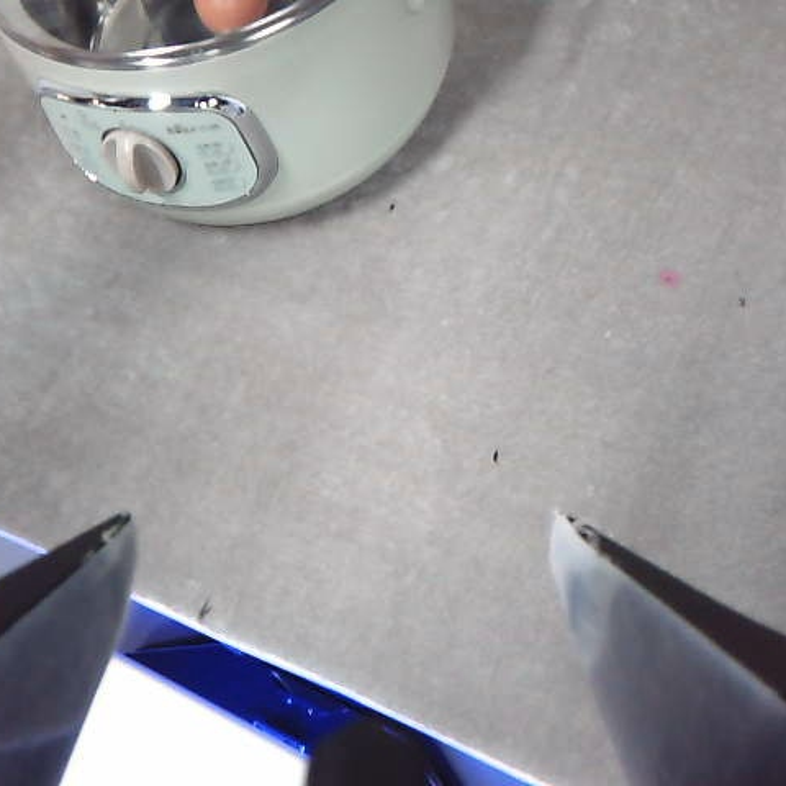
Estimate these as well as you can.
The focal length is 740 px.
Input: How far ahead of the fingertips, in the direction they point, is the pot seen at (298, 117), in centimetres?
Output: Around 26.4 centimetres to go.
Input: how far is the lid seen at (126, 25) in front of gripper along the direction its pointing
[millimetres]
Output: 369 millimetres more.
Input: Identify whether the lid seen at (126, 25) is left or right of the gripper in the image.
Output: My answer: left.
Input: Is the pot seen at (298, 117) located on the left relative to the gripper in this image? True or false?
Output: true
